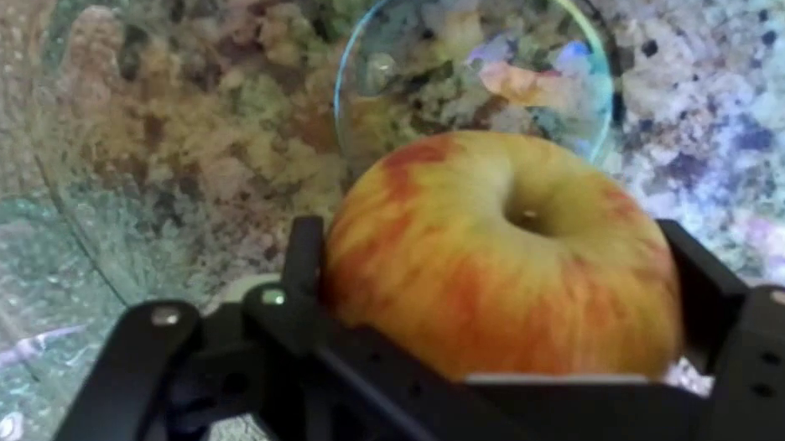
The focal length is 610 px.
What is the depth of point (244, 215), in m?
0.210
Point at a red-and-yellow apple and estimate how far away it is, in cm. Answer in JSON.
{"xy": [493, 285], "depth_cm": 11.2}
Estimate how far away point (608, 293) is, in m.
0.114
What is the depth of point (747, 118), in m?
0.196
